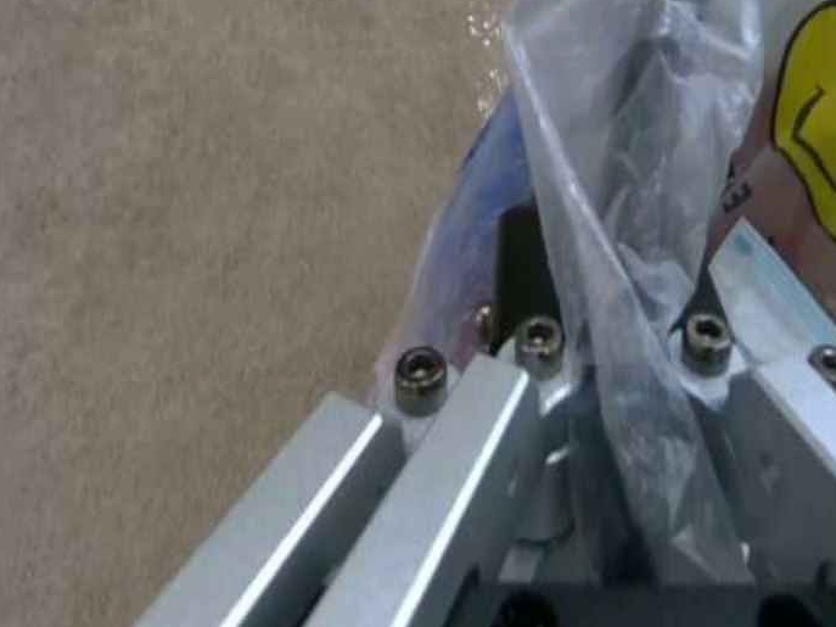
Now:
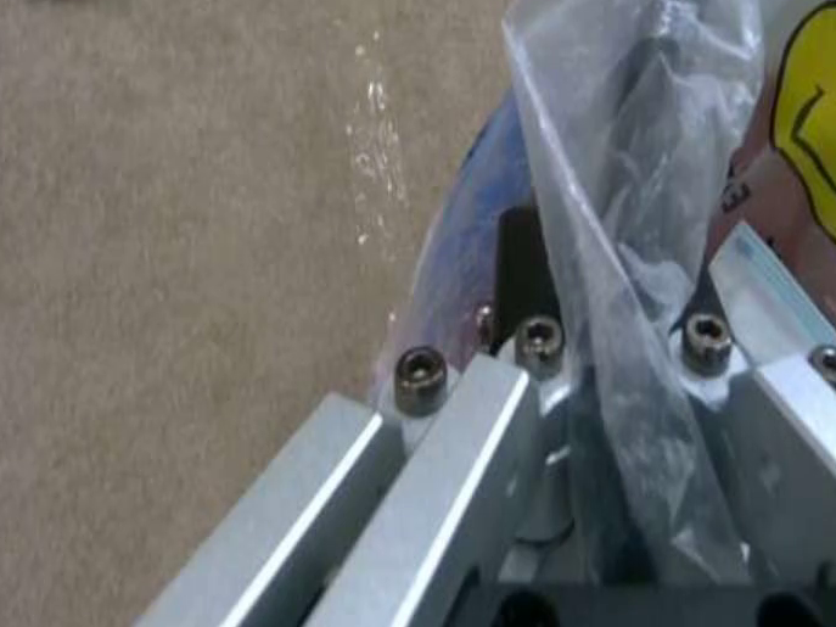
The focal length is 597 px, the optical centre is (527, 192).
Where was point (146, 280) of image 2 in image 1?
[294, 249]
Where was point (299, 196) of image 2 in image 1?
[434, 180]
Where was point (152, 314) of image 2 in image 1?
[299, 283]
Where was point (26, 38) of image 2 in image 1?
[192, 14]
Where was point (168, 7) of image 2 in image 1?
out of view
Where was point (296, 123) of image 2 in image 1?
[431, 108]
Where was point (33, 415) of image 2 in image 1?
[195, 367]
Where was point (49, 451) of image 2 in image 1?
[208, 402]
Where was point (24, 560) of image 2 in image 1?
[188, 502]
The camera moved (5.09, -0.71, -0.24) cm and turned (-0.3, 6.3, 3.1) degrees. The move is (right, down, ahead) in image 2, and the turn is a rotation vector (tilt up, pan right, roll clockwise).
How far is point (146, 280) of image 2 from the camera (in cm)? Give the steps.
Same point in image 1: (294, 249)
Lens distortion: small, but non-square pixels can throw off triangulation
Estimated depth ~ 40.6 cm
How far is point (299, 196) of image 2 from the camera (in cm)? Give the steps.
Same point in image 1: (434, 180)
Lens distortion: small
Without the rotation = (434, 180) rotated by (0.3, -6.3, -3.1) degrees = (365, 184)
Parallax in x = 365 - 299 = 66 px
Pixels from centre = 365 - 527 = -162 px
Depth = (focal length * move right - pixels from centre * move ahead) / parallax = (597 * 5.09 - (-162) * (-0.24)) / 66 = (3038.73 - 38.88) / 66 = 2999.85 / 66 = 45.5 cm
